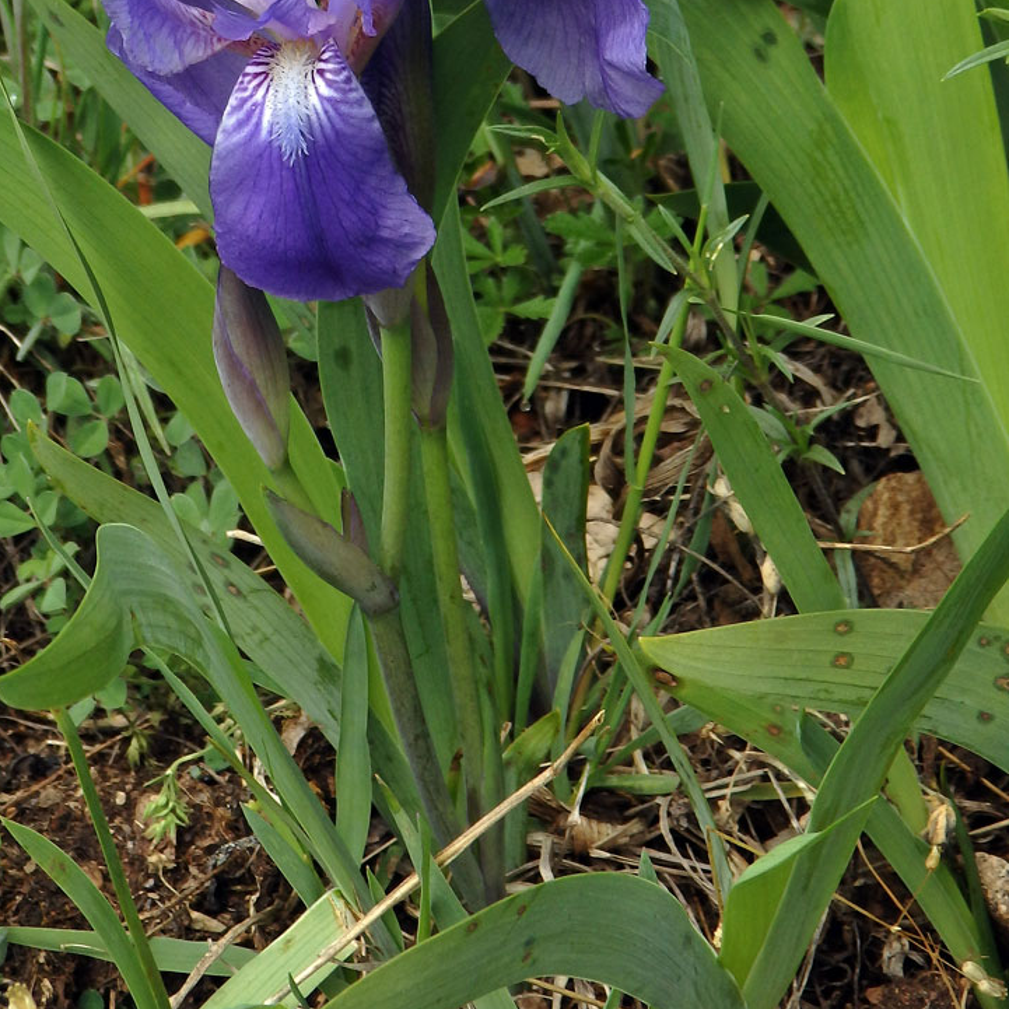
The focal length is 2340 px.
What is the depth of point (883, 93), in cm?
50.8
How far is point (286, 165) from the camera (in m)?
0.37
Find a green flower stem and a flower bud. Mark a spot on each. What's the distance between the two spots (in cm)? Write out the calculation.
Green flower stem: at (461, 648), depth: about 46.2 cm
Flower bud: at (252, 365), depth: about 42.1 cm
Offset in the image plane: about 6.9 cm
Depth offset = 46.2 - 42.1 = 4.1 cm
Distance = sqrt(offset in the image plane^2 + depth offset^2) = sqrt(6.9^2 + 4.1^2) = 8.0 cm
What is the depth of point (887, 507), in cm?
56.2
